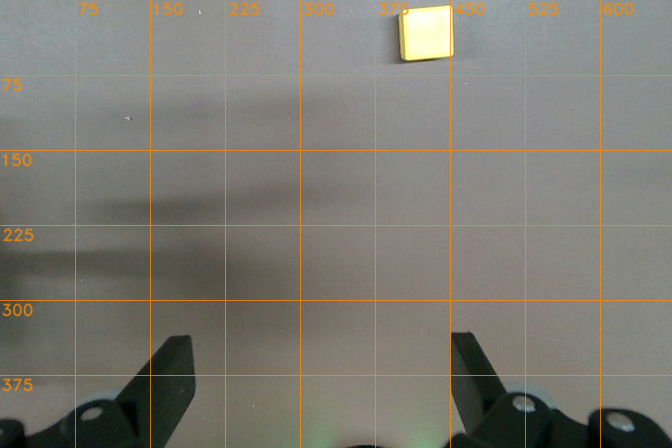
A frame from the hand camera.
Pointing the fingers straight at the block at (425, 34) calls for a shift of 91 mm right and 178 mm up.
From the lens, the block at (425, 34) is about 455 mm away.
